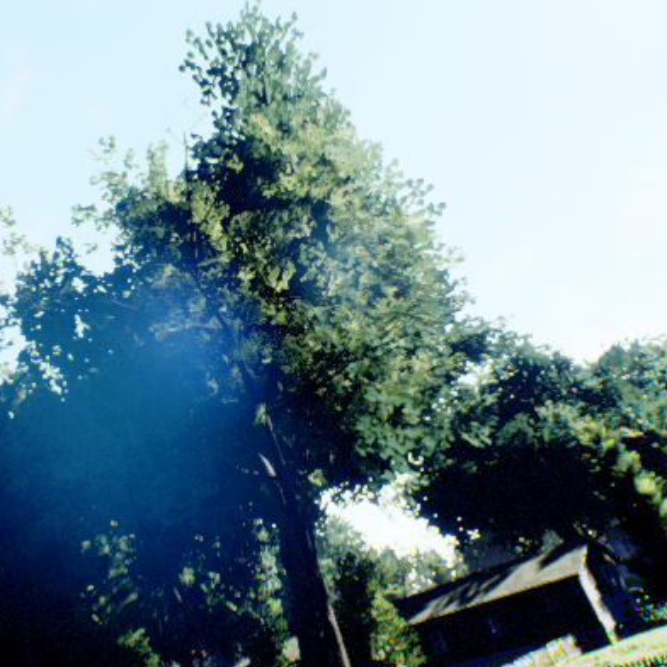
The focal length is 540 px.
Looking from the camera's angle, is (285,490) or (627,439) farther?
(627,439)

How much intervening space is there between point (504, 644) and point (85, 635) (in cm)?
3093

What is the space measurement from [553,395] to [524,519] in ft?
45.5

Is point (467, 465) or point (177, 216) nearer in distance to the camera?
point (177, 216)

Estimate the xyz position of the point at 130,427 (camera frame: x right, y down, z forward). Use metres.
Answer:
(-6.74, 3.07, 17.49)

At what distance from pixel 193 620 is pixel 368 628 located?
142ft

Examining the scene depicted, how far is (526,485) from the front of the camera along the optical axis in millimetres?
58364

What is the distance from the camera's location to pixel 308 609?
31396mm

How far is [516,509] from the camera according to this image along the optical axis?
59.2 m

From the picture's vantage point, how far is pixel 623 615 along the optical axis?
1770 inches

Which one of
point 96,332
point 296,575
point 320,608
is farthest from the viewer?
point 296,575

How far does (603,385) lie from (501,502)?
72.6ft

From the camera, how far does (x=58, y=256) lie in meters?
22.8

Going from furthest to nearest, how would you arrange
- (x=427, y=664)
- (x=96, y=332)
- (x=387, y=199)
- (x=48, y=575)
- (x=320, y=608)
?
(x=427, y=664)
(x=387, y=199)
(x=48, y=575)
(x=96, y=332)
(x=320, y=608)

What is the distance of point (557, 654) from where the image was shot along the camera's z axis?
1453 inches

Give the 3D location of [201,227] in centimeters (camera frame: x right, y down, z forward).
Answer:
(-418, -335, 1651)

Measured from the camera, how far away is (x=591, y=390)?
65.0 metres

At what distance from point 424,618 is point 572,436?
23.3m

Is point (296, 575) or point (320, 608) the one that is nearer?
point (320, 608)

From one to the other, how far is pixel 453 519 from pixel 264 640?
2405 cm

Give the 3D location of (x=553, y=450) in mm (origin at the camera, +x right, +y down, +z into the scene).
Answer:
(20620, 10893, 55593)

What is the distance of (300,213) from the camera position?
1771cm

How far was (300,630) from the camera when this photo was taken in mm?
31305
